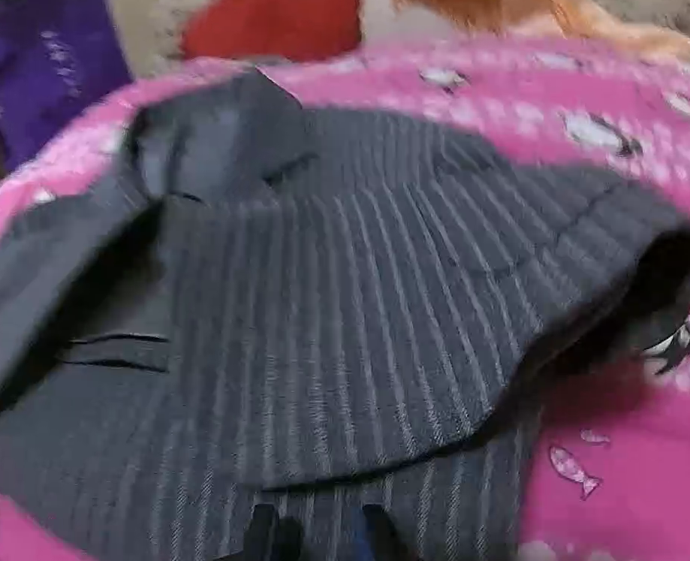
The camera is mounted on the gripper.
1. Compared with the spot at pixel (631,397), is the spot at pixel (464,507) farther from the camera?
no
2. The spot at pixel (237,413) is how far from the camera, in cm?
The spot at pixel (237,413) sits about 13.2 cm away.
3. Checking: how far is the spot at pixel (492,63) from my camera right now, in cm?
Roughly 34.6 cm.
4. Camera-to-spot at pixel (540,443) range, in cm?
That's 15.2 cm.
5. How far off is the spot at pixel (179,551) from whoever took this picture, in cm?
11.2 cm.
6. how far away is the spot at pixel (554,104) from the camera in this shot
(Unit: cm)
Maybe 27.8 cm.
